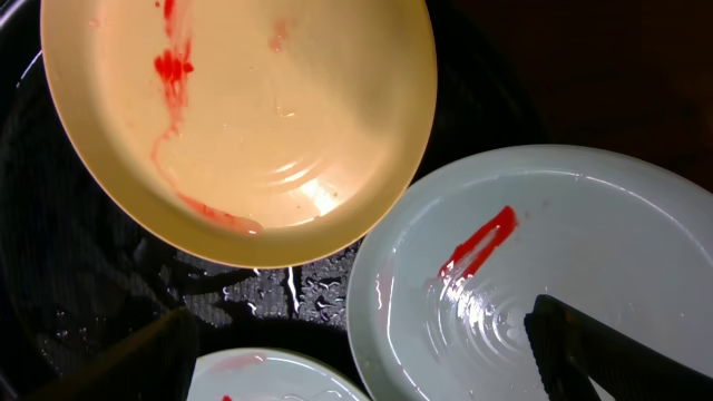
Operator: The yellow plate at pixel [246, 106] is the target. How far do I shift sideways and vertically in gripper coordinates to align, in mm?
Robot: Go 55 millimetres left and 38 millimetres up.
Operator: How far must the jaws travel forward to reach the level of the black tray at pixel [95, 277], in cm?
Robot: 12 centimetres.
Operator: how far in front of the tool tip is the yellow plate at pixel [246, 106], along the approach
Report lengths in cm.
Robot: Estimated 12 centimetres.
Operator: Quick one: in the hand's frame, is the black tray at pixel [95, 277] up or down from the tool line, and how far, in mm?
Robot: You'd move 72 millimetres down.
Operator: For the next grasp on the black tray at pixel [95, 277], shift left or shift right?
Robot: Left, no doubt.
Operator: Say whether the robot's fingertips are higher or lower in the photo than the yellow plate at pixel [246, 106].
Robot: The robot's fingertips are lower in the photo.
